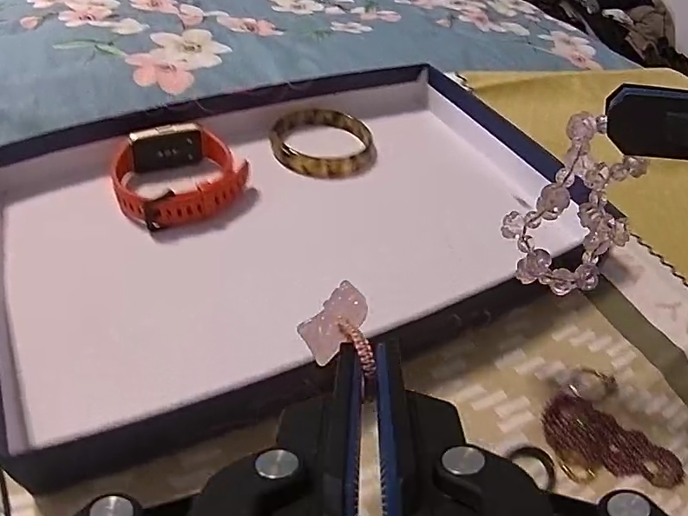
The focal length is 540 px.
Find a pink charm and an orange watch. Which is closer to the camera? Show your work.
Pink charm: at (323, 333), depth: about 14.0 cm
Orange watch: at (183, 144), depth: about 28.1 cm
Depths: 14.0 < 28.1
Closer: pink charm
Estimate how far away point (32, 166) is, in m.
0.255
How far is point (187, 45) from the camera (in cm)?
56.6
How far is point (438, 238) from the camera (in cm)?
27.4
